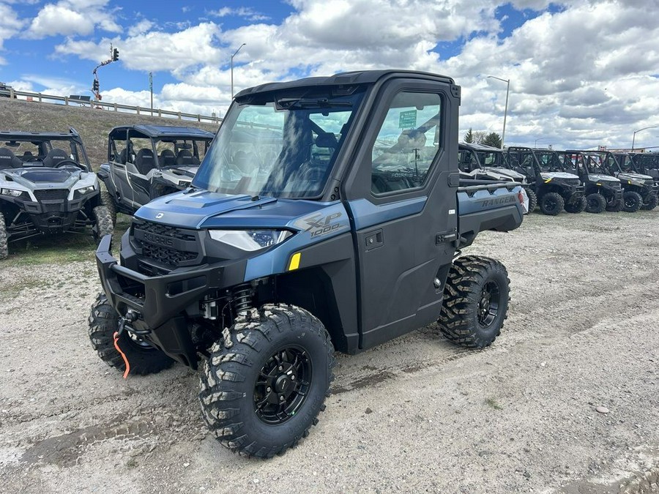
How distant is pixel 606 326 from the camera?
5242 mm

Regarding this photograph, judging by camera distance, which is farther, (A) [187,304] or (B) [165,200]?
(B) [165,200]

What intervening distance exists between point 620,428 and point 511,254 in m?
5.97

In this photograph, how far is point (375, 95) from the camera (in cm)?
323

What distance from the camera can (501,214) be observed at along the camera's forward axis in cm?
474

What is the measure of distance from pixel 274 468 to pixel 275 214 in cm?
149

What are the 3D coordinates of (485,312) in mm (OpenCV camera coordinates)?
(1528, 637, 4750)

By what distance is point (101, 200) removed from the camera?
901cm

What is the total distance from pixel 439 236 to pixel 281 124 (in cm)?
148

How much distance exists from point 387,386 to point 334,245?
140 cm

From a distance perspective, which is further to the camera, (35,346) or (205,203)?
(35,346)

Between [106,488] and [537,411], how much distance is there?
2832 millimetres

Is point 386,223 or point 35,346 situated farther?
point 35,346

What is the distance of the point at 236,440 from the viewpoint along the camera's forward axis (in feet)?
8.92

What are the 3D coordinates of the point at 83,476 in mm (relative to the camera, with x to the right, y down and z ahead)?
(-1395, 1305, 2760)

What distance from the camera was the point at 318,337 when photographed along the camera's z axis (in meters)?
3.04

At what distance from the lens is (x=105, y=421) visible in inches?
130

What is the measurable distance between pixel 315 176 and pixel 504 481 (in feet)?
7.02

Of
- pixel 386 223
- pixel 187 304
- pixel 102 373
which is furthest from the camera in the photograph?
pixel 102 373

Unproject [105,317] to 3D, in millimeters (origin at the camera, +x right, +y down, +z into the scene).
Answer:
(-1713, 537, 3711)

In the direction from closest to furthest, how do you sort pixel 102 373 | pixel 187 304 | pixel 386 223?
pixel 187 304, pixel 386 223, pixel 102 373

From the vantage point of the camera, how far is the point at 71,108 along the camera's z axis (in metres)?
34.3

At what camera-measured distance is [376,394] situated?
369 cm
